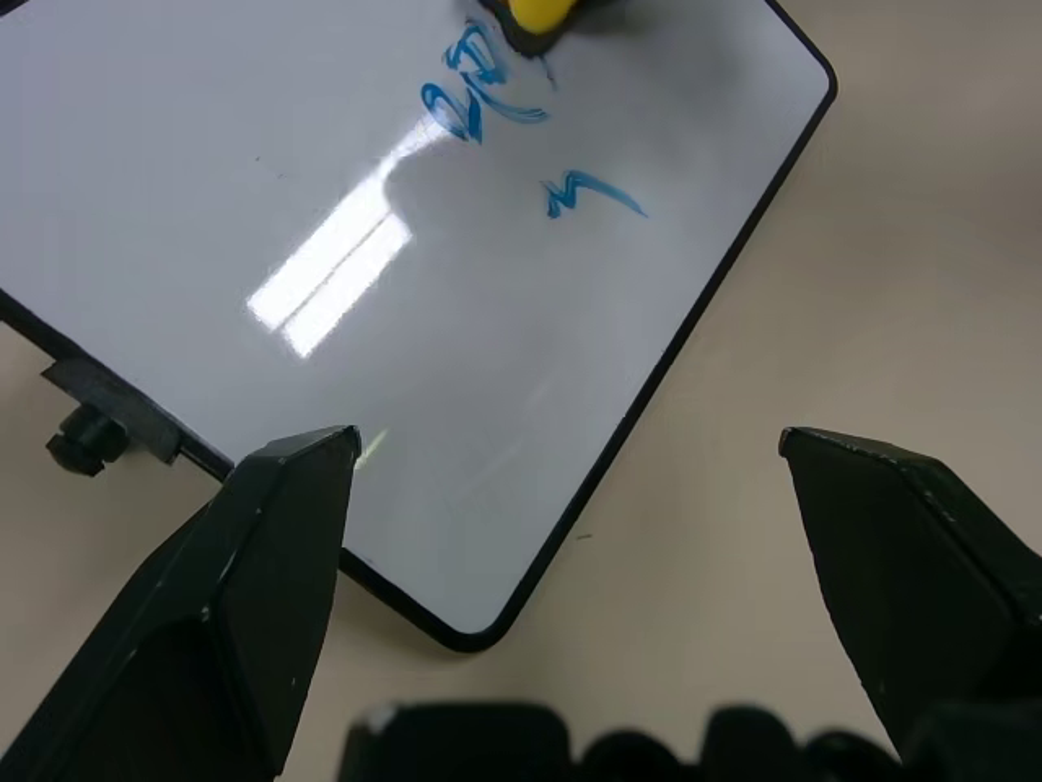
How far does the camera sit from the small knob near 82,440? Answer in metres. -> 0.139m
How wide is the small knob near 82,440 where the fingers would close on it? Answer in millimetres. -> 14mm
